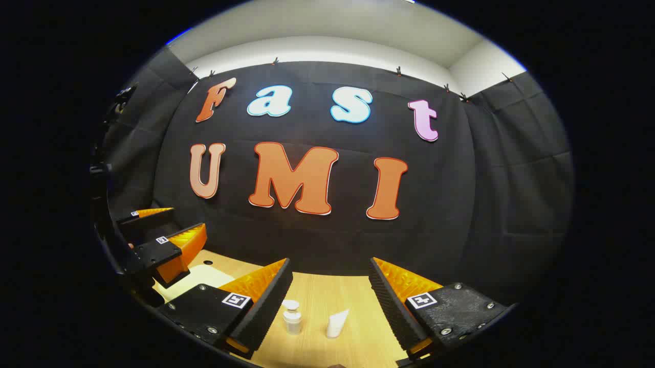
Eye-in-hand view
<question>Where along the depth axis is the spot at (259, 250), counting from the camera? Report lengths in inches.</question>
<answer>25.1 inches</answer>
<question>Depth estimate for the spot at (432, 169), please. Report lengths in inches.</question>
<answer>25.2 inches</answer>
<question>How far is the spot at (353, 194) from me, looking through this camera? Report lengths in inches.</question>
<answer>24.6 inches</answer>
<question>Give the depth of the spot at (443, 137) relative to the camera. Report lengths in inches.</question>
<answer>25.0 inches</answer>
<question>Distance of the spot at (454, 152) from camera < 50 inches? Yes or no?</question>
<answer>Yes</answer>
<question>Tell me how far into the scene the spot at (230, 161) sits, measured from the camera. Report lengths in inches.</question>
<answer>23.3 inches</answer>
